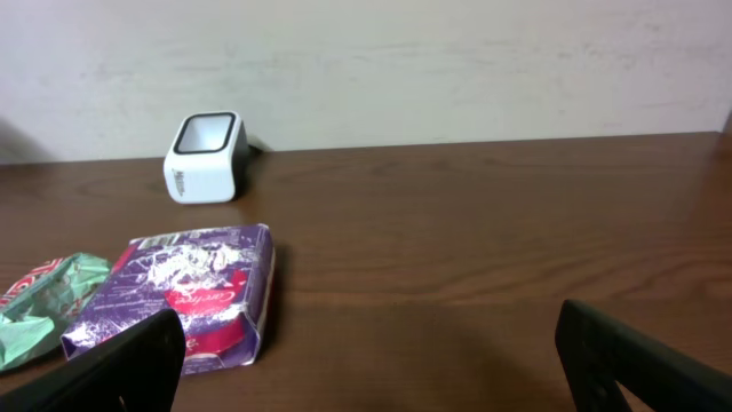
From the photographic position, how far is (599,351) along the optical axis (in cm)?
7.8

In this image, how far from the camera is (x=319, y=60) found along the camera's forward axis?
1.814ft

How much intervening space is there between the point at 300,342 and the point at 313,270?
8.5 cm

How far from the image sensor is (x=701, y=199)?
0.440 metres

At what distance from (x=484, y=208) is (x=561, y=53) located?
0.966 feet

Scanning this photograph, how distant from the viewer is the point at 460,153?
22.93 inches

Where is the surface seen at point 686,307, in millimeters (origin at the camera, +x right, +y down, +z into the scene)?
(268, 85, 303)

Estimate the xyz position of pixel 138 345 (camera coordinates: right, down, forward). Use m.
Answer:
(-0.047, 0.029, 0.077)

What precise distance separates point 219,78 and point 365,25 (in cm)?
23.5

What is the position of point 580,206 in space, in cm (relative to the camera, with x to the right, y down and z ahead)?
(25.9, 0.3, 43.9)

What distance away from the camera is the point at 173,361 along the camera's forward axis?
0.089 meters

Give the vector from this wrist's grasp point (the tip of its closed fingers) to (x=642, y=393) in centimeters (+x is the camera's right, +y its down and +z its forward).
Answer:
(5.1, 0.0, -2.8)

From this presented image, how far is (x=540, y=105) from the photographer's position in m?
0.587

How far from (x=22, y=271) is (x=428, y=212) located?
445 millimetres

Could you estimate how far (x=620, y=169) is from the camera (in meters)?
0.513

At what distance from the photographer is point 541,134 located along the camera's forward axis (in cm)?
61.2

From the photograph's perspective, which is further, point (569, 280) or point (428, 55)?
point (428, 55)

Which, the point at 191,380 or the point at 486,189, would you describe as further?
the point at 486,189

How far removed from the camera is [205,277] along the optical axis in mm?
274

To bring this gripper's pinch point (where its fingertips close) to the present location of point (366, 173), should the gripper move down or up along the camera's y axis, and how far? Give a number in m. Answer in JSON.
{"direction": "up", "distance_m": 0.080}

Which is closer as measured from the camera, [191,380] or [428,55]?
[191,380]

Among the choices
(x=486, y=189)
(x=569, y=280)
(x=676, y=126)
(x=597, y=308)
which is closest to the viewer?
(x=597, y=308)

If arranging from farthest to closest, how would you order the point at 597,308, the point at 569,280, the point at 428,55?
the point at 428,55 → the point at 569,280 → the point at 597,308

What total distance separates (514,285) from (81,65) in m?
0.669

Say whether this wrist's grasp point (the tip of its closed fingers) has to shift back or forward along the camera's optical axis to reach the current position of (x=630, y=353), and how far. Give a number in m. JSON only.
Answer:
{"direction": "back", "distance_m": 0.026}

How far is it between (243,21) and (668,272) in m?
0.587

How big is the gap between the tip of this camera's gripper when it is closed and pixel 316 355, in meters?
0.207
